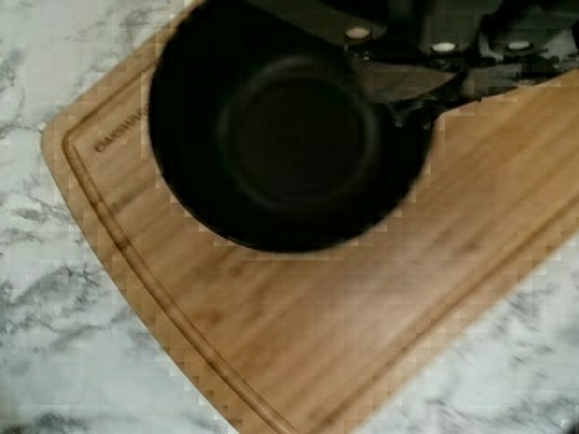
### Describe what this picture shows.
A round black pan or bowl sits on a wooden board on a white and grey countertop, with dark gripper parts reaching in from the top right.

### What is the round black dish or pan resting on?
It is resting on a wooden cutting board.

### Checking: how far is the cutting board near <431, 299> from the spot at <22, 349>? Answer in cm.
28.8

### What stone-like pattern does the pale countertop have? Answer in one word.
Marbled

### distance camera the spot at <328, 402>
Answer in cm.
35.7

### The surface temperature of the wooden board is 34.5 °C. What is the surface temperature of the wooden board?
The surface temperature of the wooden board is 34.5 °C.

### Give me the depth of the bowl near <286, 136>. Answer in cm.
38.6

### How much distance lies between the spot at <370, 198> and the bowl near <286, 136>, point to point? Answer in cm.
7.4

